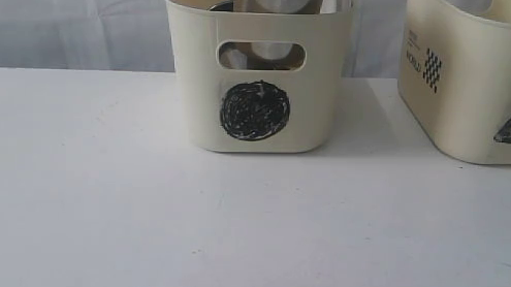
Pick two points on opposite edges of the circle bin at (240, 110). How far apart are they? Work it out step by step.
Actual span ≈ 15.4 cm
Edge pixels: (176, 62), (343, 62)
Span in the image = 343 - 176 = 167 px
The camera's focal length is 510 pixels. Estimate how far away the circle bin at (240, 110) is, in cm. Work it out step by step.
Depth = focal length · actual span / span in the image = 510 · 15.4 / 167 = 47.0 cm
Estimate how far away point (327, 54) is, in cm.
45.3
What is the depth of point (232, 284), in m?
0.36
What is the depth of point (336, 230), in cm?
42.0
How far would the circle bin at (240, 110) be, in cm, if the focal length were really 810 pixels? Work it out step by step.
Depth = focal length · actual span / span in the image = 810 · 15.4 / 167 = 74.7 cm
